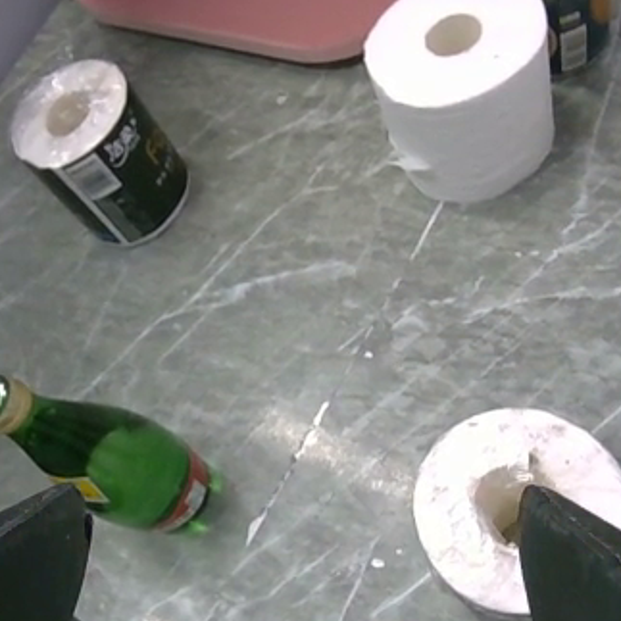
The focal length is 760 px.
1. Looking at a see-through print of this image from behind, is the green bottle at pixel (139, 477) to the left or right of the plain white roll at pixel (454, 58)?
right
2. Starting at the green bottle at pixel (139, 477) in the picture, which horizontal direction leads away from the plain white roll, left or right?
left
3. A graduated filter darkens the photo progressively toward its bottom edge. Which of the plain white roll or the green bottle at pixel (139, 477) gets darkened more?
the green bottle
